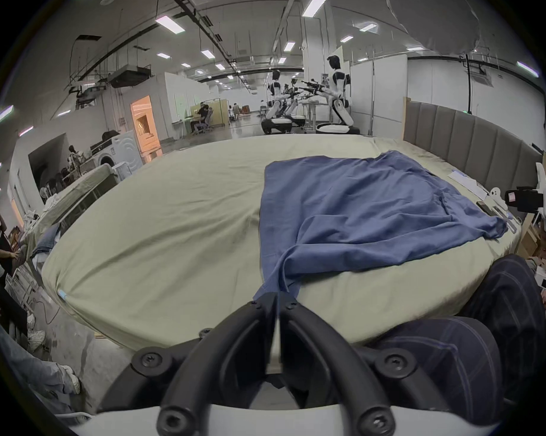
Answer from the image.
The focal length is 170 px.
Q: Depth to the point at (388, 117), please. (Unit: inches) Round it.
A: Its depth is about 88in.
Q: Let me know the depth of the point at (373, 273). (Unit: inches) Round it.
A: About 7in from the camera.
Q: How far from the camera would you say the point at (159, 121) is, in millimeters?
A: 5323mm or so.
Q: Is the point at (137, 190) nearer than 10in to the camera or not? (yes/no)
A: no
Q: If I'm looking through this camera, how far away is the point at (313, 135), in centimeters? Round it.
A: Around 99cm.
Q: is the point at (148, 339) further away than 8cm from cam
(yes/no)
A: yes
